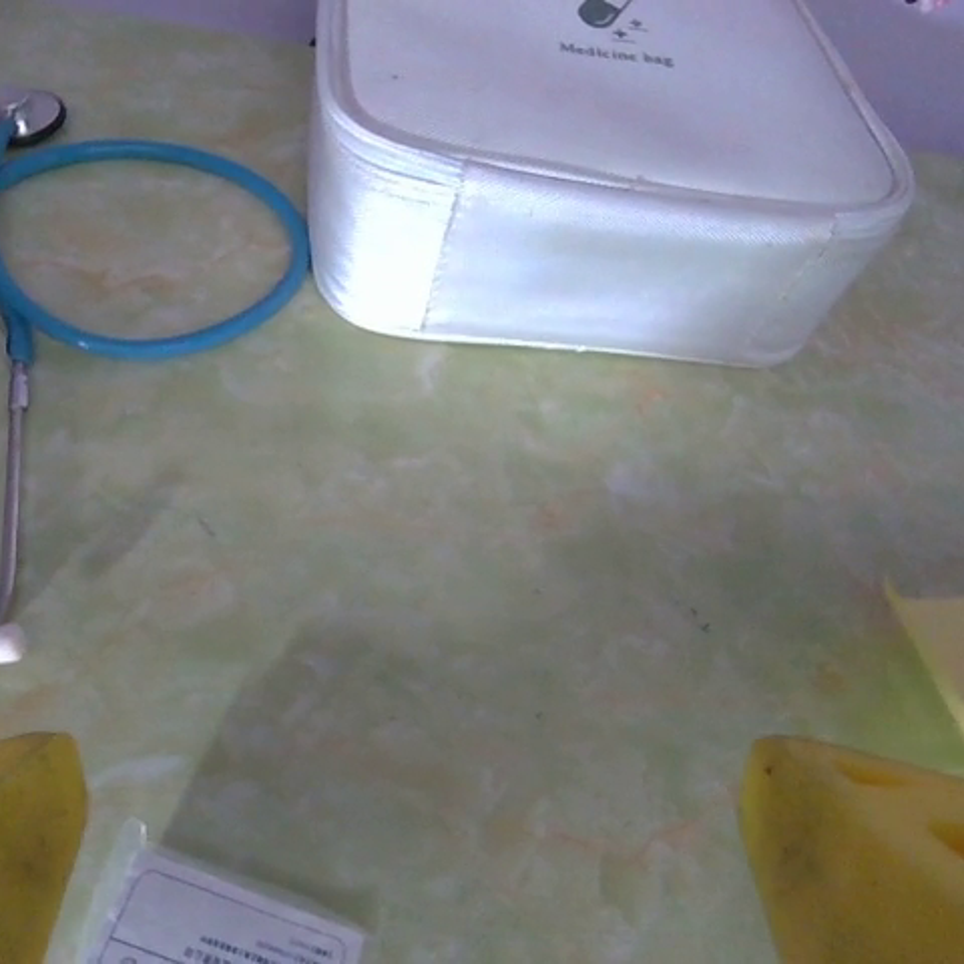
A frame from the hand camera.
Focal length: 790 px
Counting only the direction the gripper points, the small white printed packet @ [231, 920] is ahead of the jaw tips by 5.7 centimetres.
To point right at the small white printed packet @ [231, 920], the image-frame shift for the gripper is down.
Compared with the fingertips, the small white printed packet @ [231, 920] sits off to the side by 4.8 centimetres left.
